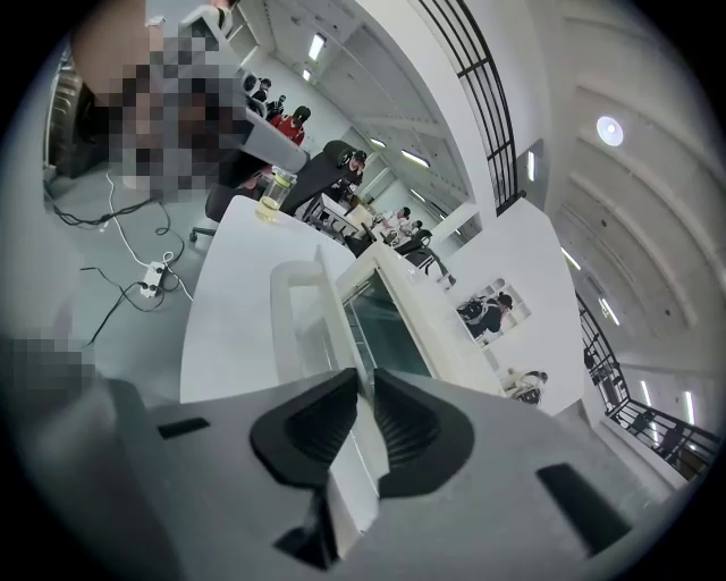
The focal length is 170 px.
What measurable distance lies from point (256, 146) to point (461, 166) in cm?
318.3

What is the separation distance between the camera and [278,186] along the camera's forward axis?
0.434 metres

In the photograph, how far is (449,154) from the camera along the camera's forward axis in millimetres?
2609

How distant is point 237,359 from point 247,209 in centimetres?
47.7

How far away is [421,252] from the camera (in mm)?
2860

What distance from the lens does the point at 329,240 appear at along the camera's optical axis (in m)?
0.782

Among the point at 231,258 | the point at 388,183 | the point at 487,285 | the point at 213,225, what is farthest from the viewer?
the point at 388,183

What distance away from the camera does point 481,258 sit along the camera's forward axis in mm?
3259

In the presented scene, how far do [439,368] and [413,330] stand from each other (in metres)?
0.043

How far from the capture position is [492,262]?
306.0 centimetres

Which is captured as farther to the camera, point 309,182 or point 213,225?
point 213,225

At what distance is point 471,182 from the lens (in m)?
2.348

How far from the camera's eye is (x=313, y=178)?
0.974m

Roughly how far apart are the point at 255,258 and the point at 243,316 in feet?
0.572

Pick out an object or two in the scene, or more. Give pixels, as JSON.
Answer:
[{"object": "handle", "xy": [288, 313]}, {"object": "glass pane", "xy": [390, 335]}]

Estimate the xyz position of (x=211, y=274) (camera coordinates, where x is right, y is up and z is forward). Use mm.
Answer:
(-307, 19, 276)

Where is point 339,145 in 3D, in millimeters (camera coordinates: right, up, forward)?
(-156, 882, 911)

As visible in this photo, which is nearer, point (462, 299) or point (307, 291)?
point (307, 291)
